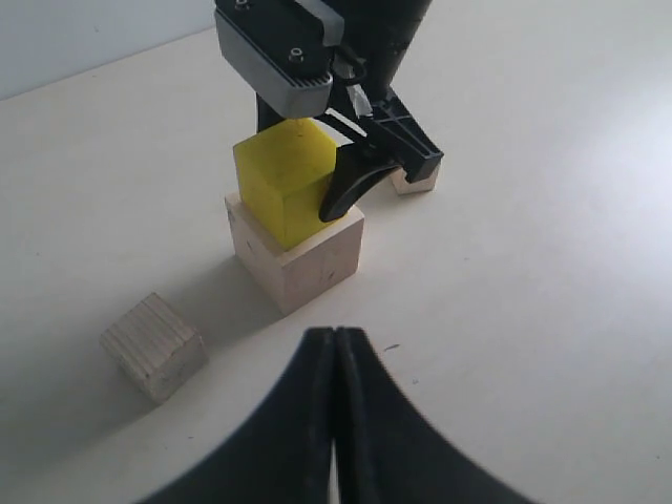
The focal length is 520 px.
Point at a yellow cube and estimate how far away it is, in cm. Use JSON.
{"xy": [286, 163], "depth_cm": 34.3}
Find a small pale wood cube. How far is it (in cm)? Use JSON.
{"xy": [160, 351], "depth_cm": 35.5}
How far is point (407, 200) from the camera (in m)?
0.51
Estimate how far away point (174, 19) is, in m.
0.64
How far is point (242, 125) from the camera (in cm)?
56.8
